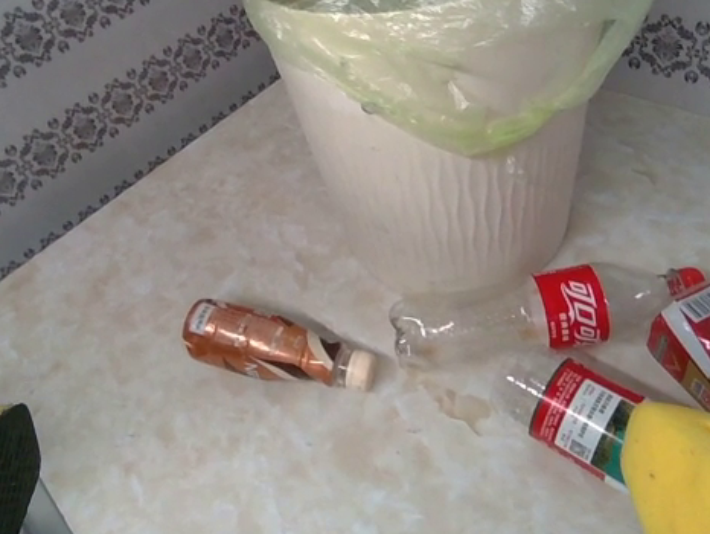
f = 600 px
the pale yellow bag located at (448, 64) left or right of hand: Right
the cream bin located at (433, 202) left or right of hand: Right
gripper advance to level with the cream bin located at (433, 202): 32 cm
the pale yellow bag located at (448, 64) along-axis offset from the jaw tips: 26 cm
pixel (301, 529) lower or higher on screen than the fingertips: Lower
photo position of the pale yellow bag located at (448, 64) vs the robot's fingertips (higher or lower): Higher
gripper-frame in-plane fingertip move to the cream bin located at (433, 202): Right by 8 cm / down by 11 cm
